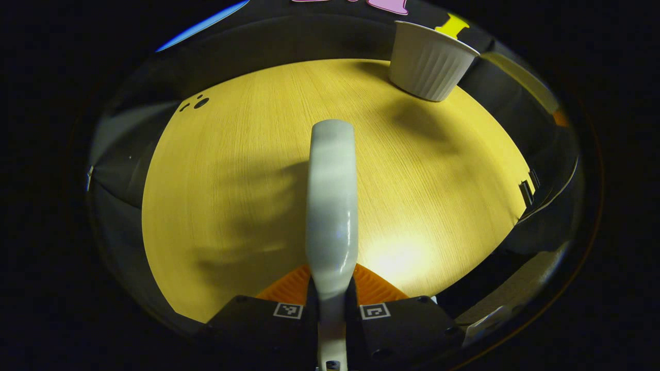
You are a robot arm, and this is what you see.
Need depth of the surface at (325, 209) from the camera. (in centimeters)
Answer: 9.3 centimeters
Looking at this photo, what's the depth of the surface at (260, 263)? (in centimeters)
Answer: 15.8 centimeters
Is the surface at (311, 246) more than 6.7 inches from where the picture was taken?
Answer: no
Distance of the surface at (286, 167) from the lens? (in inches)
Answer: 7.8 inches
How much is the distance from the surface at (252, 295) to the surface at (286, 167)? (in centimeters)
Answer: 18.7 centimeters
